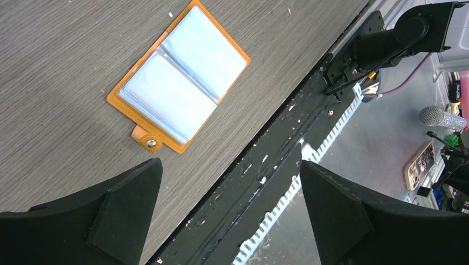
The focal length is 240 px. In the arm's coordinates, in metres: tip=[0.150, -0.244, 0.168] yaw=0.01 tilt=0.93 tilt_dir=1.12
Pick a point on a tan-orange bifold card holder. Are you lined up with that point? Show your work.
Tan-orange bifold card holder: pixel (150, 135)
Going straight down, the gripper lands at: (164, 140)
Gap right in the image ≈ -0.016 m
Gap up in the image ≈ 0.007 m
Image right, in the arm's axes = (cos(yaw), sin(yaw)) = (cos(0.01), sin(0.01)) = (1.000, 0.010)
Image up, in the arm's axes = (-sin(yaw), cos(yaw)) = (-0.010, 1.000)
Move = gap right · image right + gap up · image up = -0.016 · (1.000, 0.010) + 0.007 · (-0.010, 1.000) = (-0.016, 0.007) m
Goal = tip + move = (0.150, -0.244) + (-0.016, 0.007) = (0.134, -0.237) m
Distance to move = √((-0.016)² + 0.007²) = 0.017 m
Lined up (within 0.02 m)? 0.017 < 0.02, so yes
